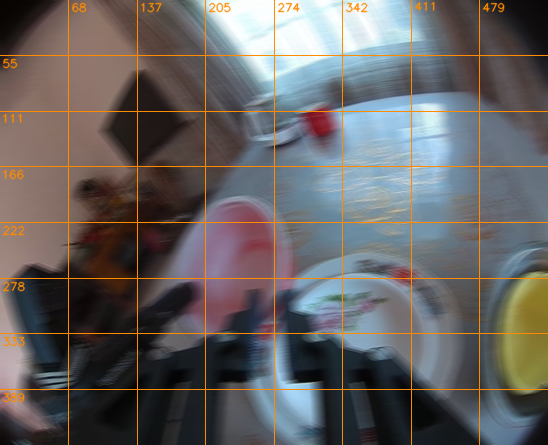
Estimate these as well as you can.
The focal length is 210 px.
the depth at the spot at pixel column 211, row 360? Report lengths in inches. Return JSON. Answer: {"result_in": 2.5}
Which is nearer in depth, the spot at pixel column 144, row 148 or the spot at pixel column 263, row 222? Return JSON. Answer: {"result": "spot at pixel column 263, row 222"}
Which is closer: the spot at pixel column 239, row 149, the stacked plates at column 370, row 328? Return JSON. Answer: {"result": "stacked plates at column 370, row 328"}
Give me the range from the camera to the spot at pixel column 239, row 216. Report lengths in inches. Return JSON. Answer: {"result_in": 6.8}
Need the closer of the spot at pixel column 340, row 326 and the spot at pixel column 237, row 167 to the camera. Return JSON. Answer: {"result": "spot at pixel column 340, row 326"}
